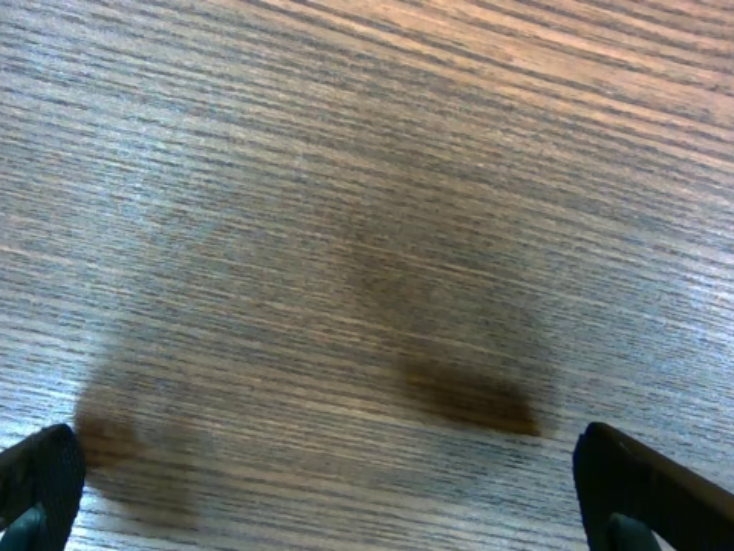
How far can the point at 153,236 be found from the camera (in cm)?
9.4

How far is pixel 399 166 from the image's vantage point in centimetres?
9.9

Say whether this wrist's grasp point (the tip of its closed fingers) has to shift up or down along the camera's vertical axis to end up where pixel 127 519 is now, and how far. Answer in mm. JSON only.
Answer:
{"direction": "down", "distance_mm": 17}

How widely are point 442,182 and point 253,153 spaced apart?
38mm

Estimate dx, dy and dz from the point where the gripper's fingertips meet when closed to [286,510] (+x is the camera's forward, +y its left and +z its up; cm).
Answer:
(0.9, 0.9, -1.6)

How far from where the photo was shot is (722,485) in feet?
0.38

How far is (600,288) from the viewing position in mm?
107

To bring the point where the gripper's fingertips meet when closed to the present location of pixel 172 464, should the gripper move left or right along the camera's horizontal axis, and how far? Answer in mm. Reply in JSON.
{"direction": "left", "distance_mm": 33}

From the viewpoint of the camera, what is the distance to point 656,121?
0.341 feet

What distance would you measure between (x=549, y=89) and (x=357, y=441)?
0.08 meters

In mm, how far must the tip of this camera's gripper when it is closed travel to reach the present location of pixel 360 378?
16

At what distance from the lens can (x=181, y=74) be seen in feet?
0.30

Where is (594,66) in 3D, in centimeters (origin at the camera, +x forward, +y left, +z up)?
(10.1, -4.5, 4.1)

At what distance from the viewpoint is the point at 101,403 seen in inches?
3.81

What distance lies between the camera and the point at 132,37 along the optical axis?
0.294 feet

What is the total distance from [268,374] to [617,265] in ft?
0.25

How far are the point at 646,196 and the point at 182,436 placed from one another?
0.352 feet

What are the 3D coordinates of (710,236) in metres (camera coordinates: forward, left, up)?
(0.108, -0.071, 0.008)

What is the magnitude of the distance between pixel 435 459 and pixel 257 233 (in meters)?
0.06

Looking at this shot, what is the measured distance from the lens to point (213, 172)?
9.4 cm

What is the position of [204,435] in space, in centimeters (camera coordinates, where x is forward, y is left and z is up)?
(10.0, 3.4, -3.3)

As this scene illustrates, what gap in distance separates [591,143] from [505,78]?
2.2cm
